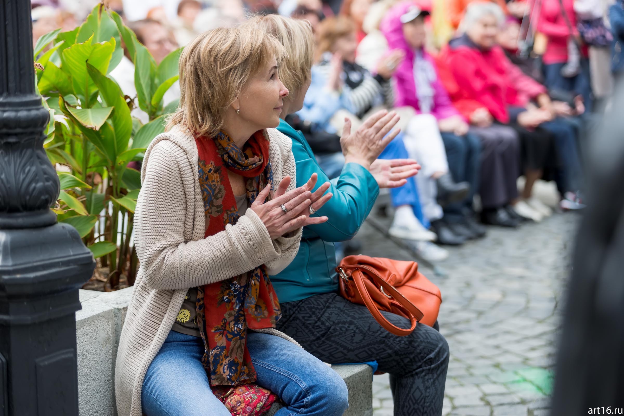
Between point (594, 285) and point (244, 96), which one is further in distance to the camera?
point (244, 96)

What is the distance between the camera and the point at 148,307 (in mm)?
4078

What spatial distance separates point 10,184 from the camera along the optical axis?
3.30m

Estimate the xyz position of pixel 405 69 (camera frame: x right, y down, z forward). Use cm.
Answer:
(84, -125, 1227)

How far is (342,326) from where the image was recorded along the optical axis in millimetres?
4691

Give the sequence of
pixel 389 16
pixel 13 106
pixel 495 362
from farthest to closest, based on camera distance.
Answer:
pixel 389 16
pixel 495 362
pixel 13 106

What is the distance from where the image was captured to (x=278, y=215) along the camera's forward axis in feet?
13.3

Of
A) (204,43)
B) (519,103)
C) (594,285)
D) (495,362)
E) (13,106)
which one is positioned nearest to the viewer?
(594,285)

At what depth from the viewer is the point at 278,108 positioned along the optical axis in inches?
174

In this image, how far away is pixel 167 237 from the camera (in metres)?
3.99

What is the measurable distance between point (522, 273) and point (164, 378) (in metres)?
6.92

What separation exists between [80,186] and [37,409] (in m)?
1.92

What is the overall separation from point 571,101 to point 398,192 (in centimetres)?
554

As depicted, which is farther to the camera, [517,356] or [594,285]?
[517,356]

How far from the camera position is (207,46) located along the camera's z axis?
415cm

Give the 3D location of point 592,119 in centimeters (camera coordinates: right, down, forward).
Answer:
(278, -88, 1352)

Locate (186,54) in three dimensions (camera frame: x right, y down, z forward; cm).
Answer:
(-39, -47, 423)

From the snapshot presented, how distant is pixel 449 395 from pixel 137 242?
2966 mm

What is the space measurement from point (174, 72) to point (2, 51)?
2.60m

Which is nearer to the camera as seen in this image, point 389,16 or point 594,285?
point 594,285

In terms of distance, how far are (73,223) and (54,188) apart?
6.14ft

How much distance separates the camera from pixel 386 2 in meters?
15.1

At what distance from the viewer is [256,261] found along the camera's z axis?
4055mm
